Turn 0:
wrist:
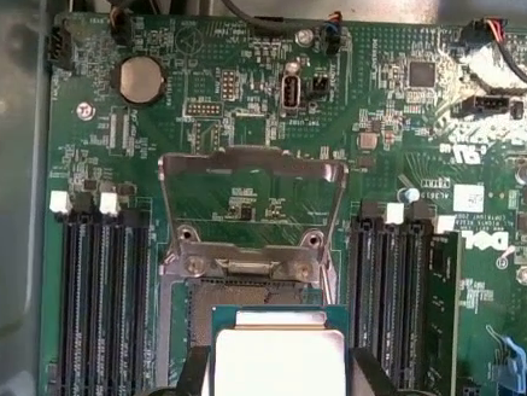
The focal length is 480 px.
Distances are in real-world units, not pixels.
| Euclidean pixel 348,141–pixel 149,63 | 9.3 centimeters |
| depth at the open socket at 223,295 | 20.1 centimeters |
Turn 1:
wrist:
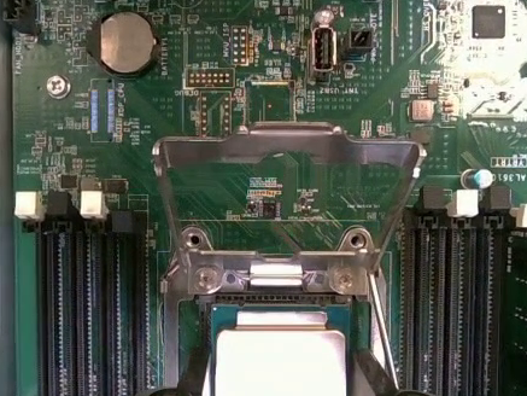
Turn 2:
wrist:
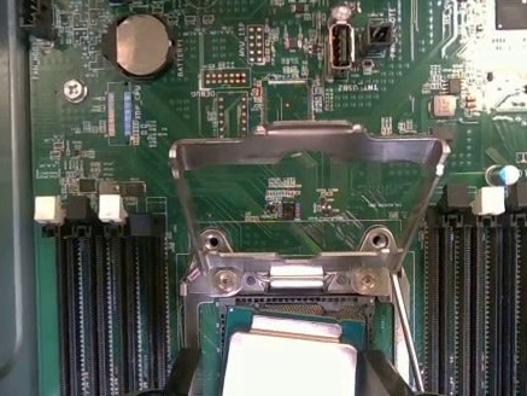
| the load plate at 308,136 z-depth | 9.9 centimeters |
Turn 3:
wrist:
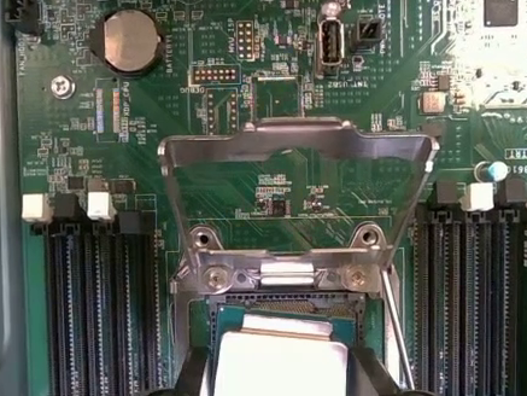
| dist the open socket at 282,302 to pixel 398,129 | 6.9 centimeters |
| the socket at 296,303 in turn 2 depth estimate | 15.6 centimeters |
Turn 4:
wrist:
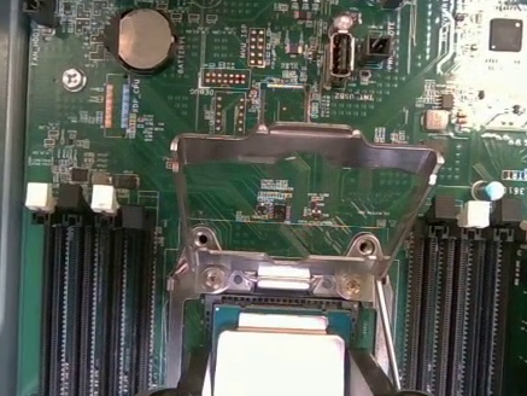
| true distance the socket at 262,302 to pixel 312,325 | 1.8 centimeters |
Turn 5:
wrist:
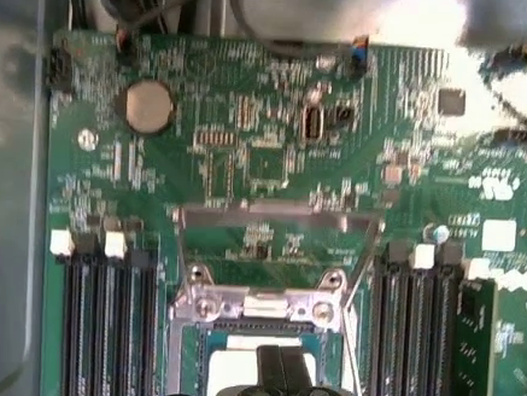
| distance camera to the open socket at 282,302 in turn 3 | 15.6 centimeters |
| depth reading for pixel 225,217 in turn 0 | 20.7 centimeters |
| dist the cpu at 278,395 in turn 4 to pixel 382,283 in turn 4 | 5.0 centimeters |
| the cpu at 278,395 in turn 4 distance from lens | 15.5 centimeters |
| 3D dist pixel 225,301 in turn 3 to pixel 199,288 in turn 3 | 1.0 centimeters |
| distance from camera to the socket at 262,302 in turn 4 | 15.8 centimeters |
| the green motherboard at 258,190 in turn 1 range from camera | 16.3 centimeters |
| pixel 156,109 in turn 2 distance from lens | 16.2 centimeters |
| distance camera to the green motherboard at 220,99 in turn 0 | 20.9 centimeters |
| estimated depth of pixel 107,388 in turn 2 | 16.1 centimeters |
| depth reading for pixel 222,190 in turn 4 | 16.3 centimeters |
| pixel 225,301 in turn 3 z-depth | 15.7 centimeters |
